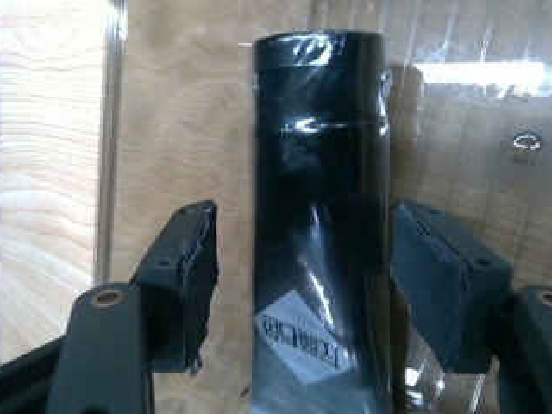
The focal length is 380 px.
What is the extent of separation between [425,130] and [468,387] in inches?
3.23

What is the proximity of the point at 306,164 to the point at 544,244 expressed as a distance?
7.2 cm

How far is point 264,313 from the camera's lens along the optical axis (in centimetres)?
10.4

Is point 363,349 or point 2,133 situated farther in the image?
point 2,133

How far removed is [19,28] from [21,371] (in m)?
0.263

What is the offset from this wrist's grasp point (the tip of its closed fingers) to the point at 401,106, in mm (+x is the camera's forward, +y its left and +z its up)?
(7, -32, 39)

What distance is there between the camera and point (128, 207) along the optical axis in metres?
0.088

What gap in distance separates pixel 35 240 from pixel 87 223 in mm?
70

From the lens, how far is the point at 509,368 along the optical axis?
6.5 cm

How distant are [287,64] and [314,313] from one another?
0.202ft

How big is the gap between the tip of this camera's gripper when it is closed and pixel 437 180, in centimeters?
4.5

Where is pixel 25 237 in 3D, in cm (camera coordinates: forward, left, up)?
(26.9, 18.3, -2.2)

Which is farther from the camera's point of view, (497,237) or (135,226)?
(497,237)

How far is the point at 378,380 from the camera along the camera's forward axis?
9.6 cm

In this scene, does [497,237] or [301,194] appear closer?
[301,194]

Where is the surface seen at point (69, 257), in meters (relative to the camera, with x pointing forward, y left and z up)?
(0.238, 0.132, -0.033)

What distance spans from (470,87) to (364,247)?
0.061m

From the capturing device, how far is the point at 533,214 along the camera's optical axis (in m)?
0.104

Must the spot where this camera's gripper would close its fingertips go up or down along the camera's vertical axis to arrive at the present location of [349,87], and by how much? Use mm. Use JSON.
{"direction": "up", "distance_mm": 36}

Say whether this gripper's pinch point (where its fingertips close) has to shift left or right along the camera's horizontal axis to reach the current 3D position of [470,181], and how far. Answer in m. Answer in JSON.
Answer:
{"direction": "right", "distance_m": 0.050}

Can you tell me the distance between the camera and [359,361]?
0.093m

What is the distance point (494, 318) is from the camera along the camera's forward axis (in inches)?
2.69

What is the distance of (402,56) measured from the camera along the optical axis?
4.63 inches

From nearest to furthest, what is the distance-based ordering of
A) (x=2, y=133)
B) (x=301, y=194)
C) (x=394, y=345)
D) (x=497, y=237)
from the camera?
(x=301, y=194) < (x=497, y=237) < (x=394, y=345) < (x=2, y=133)

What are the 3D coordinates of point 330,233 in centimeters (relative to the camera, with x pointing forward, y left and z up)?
(8.6, -1.2, -0.6)

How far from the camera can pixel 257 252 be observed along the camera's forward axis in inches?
3.83

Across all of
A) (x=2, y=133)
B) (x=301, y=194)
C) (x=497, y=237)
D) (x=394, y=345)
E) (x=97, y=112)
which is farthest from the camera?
(x=2, y=133)
